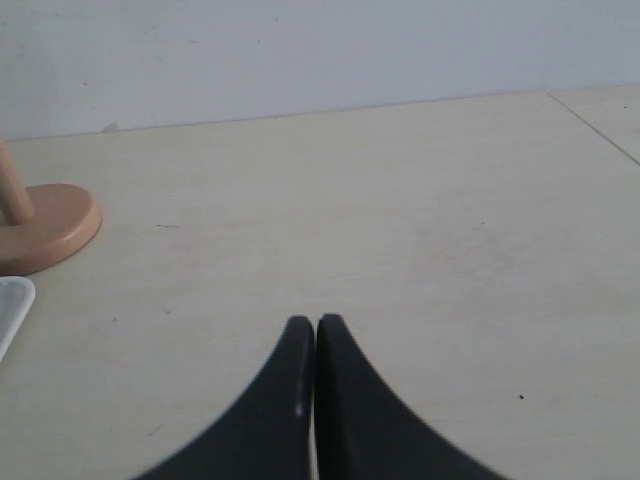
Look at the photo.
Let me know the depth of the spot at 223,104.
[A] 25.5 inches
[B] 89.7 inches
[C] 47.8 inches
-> A
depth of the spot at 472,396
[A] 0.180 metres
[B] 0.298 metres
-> B
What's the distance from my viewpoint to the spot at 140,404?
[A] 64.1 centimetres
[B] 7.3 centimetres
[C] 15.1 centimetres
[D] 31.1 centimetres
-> D
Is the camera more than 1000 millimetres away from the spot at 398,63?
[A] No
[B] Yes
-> A
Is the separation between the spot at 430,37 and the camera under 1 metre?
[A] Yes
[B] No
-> A
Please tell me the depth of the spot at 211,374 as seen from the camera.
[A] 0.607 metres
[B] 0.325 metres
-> B
